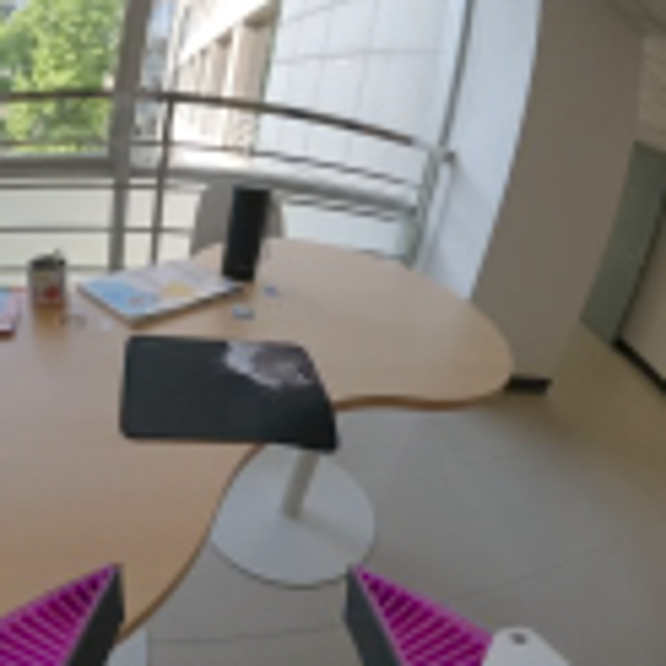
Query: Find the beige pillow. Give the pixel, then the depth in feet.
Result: I don't see a beige pillow.
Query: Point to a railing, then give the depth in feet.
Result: column 116, row 132, 5.8 ft
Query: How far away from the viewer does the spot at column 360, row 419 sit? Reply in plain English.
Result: Somewhere near 6.5 ft.
